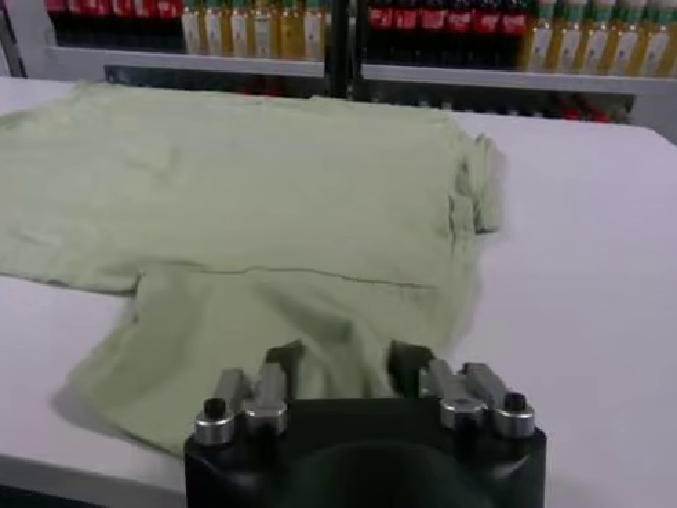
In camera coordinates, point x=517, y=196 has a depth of 429 millimeters.
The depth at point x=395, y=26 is 1295 millimeters.
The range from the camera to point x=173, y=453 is 190 millimeters.
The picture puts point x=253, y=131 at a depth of 534 millimeters.
